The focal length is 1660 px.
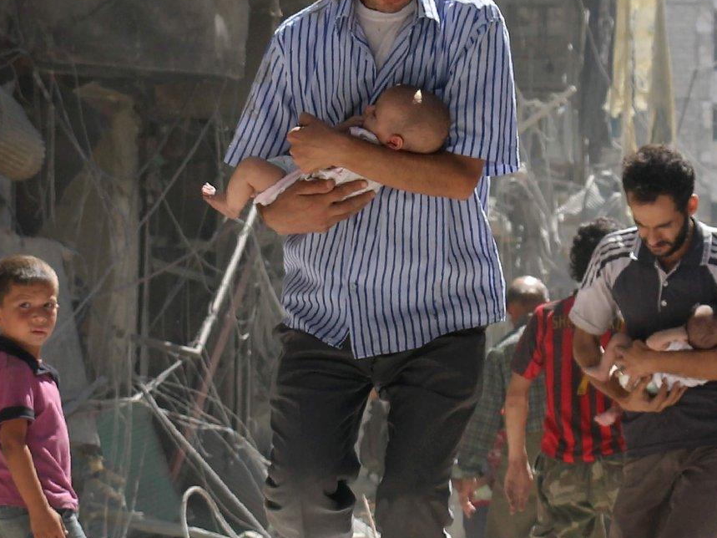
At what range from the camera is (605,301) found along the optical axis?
5.66 metres

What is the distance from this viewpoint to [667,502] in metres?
5.61

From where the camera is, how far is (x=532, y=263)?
17.8 m

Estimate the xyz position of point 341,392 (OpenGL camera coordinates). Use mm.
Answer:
(-37, -277, -3745)

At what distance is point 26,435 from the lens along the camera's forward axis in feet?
16.2

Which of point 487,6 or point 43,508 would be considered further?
point 43,508

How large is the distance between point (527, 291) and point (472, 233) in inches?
168

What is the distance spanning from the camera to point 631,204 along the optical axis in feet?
17.9

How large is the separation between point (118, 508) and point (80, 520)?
266mm

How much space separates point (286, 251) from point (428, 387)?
1.77 feet

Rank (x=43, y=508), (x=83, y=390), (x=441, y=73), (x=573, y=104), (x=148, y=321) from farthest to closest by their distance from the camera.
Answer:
(x=573, y=104) > (x=148, y=321) > (x=83, y=390) > (x=43, y=508) > (x=441, y=73)

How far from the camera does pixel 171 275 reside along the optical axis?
11.5m

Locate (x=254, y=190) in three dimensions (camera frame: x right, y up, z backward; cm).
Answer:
(-23, 17, -364)

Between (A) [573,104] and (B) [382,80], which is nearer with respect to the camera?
(B) [382,80]

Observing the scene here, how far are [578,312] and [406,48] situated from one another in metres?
2.31

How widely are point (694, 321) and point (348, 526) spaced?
6.17ft

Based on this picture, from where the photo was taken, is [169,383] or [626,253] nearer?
[626,253]

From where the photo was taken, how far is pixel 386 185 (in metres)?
3.46

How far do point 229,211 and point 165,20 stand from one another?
5.96m

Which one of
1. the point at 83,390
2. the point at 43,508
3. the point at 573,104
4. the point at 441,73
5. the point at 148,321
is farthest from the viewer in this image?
the point at 573,104

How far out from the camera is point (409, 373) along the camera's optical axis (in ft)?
12.0

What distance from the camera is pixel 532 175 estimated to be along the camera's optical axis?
1819 cm

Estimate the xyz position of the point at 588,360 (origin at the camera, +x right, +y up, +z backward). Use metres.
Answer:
(0.79, -0.31, -5.66)
